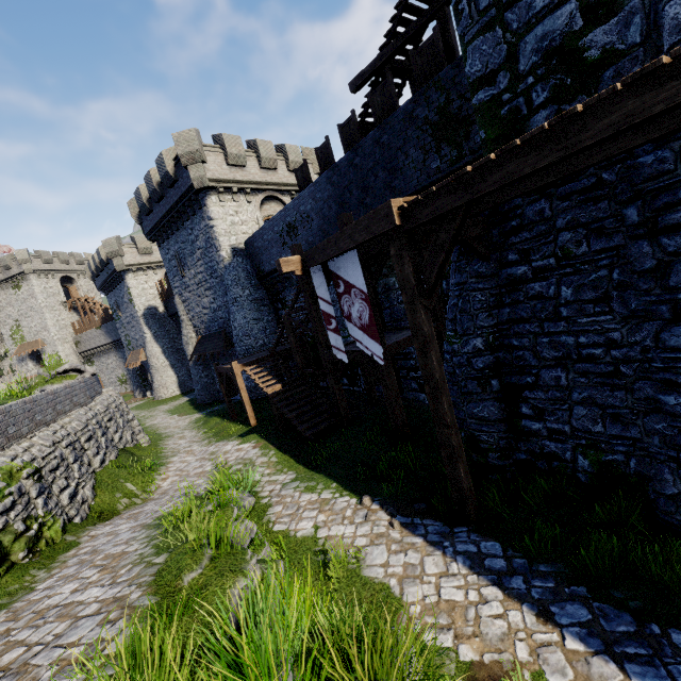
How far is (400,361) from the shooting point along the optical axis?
14812 millimetres

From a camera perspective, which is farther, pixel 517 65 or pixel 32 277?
pixel 32 277

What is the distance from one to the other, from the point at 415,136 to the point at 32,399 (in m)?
14.3

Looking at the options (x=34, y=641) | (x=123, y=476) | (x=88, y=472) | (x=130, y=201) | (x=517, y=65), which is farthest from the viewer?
(x=130, y=201)

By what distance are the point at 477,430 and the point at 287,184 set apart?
76.4ft

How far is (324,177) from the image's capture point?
47.4 feet

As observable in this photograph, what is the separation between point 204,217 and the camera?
862 inches

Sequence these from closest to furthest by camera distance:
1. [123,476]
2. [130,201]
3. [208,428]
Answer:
[123,476]
[208,428]
[130,201]

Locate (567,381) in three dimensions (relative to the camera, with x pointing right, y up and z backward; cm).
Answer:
(411, -74, -616)

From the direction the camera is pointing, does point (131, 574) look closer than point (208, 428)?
Yes

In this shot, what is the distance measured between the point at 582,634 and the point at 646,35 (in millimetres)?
7991

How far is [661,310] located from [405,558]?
5.58 m

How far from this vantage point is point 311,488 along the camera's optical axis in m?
8.95

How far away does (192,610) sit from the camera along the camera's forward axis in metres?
3.70

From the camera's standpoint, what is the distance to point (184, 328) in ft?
91.7

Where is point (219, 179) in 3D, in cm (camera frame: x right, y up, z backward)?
(-754, 1007, -2127)

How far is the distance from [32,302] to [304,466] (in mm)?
59032

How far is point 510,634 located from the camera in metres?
4.32

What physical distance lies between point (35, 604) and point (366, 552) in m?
5.28

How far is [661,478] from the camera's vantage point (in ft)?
17.2

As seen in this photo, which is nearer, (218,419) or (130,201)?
(218,419)

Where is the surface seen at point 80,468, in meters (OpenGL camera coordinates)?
(-8.02, -3.95, -10.50)

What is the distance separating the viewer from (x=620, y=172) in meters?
5.23
